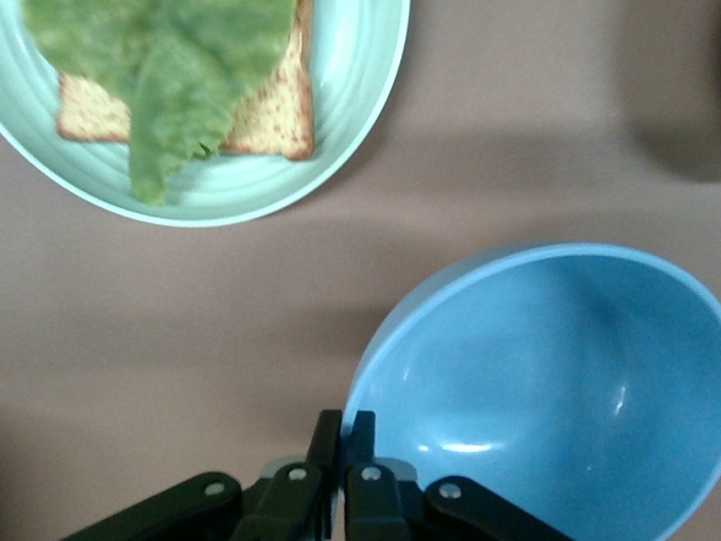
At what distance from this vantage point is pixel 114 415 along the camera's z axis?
289 mm

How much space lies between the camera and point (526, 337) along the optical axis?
19.3 centimetres

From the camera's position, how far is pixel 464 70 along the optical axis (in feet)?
0.756

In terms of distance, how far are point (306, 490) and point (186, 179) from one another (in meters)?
0.173

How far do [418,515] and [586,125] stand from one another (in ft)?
0.682

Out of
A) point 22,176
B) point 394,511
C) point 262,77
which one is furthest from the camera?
point 22,176

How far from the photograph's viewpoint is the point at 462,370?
0.197 meters

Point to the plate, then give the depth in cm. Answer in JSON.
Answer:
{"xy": [348, 136], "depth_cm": 22.0}

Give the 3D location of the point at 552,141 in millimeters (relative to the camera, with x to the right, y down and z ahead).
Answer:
(98, -66, 238)

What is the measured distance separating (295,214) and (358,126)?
6.1 centimetres

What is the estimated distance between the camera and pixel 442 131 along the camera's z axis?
0.239 metres

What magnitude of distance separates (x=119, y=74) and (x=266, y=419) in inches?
7.77

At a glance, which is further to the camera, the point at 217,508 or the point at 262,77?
the point at 262,77

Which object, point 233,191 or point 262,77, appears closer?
point 262,77

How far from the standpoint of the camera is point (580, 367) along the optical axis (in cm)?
19.2

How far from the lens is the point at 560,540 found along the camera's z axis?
0.093 m

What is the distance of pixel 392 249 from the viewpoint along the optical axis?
0.840ft

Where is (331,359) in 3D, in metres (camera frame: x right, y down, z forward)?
(-0.017, 0.051, 0.275)
